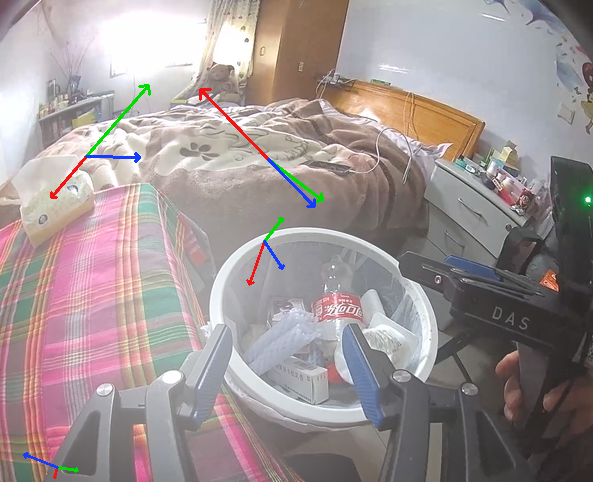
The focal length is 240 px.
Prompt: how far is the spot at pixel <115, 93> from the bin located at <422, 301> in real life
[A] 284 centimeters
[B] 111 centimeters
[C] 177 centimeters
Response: [A] 284 centimeters

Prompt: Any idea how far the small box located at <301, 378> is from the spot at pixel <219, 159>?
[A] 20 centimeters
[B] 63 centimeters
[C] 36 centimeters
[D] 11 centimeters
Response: [B] 63 centimeters

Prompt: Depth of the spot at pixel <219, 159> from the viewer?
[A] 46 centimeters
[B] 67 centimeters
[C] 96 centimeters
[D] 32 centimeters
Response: [B] 67 centimeters

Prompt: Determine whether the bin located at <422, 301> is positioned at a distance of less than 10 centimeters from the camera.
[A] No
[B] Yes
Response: [A] No

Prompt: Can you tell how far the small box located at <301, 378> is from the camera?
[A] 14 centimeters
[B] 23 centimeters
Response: [B] 23 centimeters

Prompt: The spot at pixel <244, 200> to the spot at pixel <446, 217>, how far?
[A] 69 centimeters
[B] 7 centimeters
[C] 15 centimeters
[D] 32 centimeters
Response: [A] 69 centimeters

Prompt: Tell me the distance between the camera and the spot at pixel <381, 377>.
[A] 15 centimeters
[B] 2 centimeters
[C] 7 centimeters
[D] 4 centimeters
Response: [C] 7 centimeters

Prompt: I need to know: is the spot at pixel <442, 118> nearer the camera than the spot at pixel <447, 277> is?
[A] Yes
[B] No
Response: [B] No

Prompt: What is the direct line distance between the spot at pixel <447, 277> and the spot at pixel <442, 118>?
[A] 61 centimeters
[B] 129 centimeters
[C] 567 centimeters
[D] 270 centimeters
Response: [B] 129 centimeters

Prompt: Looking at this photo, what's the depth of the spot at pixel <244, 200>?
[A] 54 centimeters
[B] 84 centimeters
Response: [A] 54 centimeters

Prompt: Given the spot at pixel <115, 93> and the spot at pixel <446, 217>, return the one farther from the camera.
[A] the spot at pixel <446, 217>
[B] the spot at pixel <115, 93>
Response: [B] the spot at pixel <115, 93>

